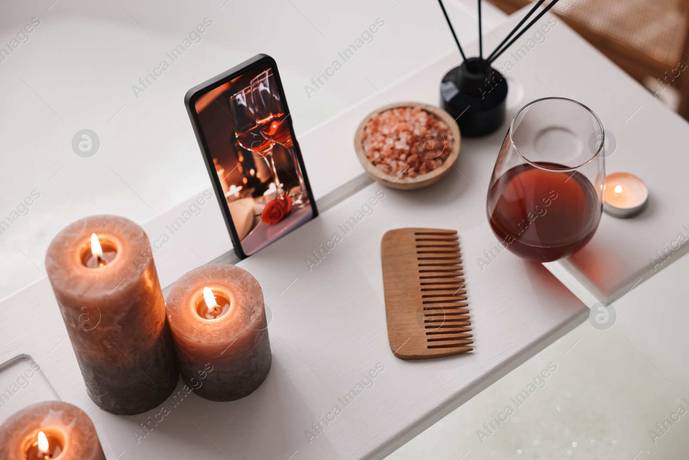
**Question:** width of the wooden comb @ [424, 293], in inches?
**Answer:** 2.4 in

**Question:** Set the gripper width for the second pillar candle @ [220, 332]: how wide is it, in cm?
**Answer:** 6.3 cm

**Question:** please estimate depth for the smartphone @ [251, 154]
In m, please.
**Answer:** 0.706 m

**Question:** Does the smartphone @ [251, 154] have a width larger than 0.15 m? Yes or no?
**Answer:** no

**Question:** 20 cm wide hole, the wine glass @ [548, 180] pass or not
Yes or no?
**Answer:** yes

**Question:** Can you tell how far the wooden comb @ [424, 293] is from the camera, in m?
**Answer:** 0.708 m

